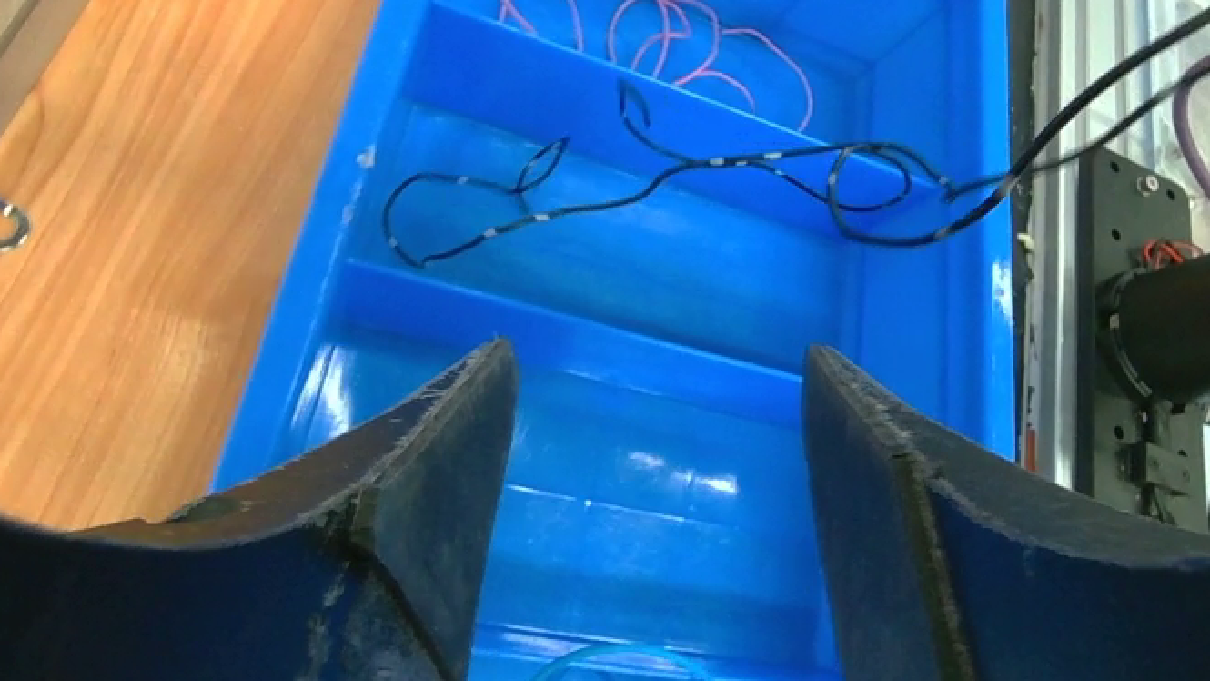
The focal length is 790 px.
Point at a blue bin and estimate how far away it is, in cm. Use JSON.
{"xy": [663, 299], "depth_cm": 28.9}
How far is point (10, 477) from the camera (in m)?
0.205
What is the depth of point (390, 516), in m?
0.078
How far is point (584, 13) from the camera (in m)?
0.309
